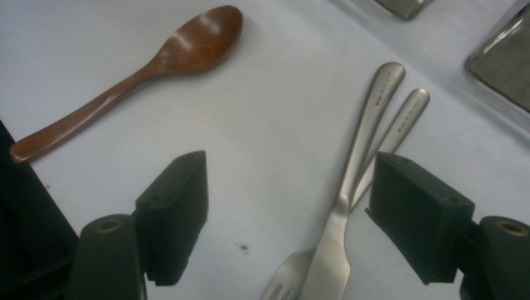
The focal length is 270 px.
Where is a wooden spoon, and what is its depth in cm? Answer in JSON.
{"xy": [199, 45], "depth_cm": 18.4}
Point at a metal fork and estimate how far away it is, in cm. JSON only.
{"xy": [285, 285], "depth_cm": 15.8}
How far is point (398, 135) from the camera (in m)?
0.177
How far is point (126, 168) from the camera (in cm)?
18.2
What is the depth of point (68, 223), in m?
0.176
